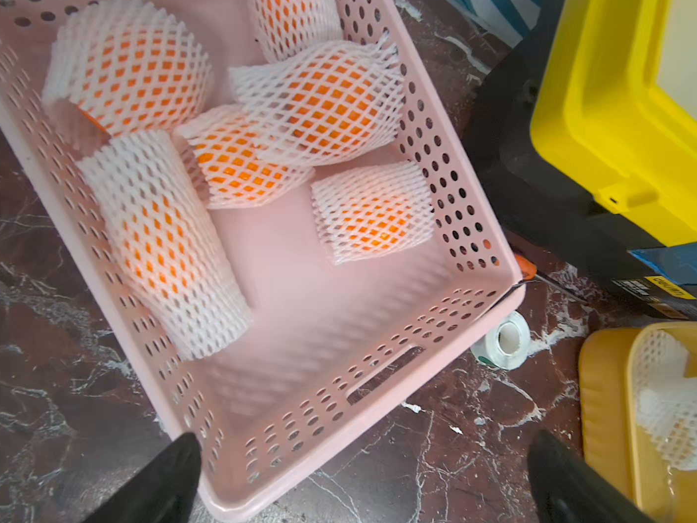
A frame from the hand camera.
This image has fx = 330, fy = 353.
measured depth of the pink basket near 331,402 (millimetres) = 242
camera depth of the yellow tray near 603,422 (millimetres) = 331
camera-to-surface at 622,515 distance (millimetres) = 63
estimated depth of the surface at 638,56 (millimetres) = 175
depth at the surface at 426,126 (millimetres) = 266
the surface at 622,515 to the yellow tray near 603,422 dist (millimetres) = 358
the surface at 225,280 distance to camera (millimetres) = 239
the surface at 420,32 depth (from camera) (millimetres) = 352
